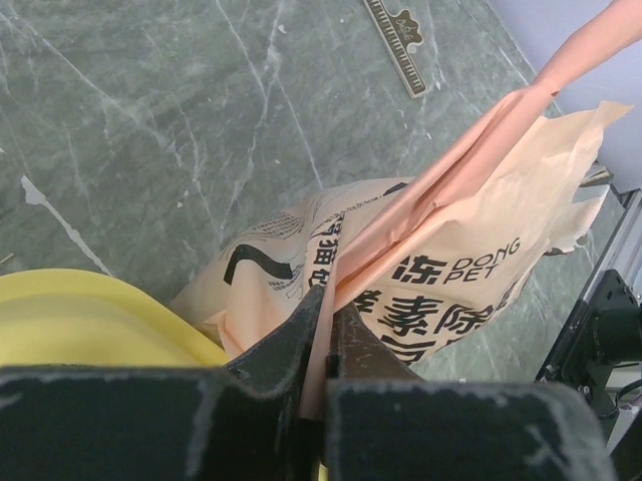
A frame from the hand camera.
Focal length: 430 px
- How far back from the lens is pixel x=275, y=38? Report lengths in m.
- Depth: 0.416m.
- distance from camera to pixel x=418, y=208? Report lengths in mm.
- It's 115mm away.
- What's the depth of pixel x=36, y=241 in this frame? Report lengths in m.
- Somewhere near 0.292m.
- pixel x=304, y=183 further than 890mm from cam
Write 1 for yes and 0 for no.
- 0
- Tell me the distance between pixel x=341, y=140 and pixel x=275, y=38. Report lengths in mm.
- About 115mm, straight-line.
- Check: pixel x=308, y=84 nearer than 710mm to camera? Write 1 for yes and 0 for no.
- 1
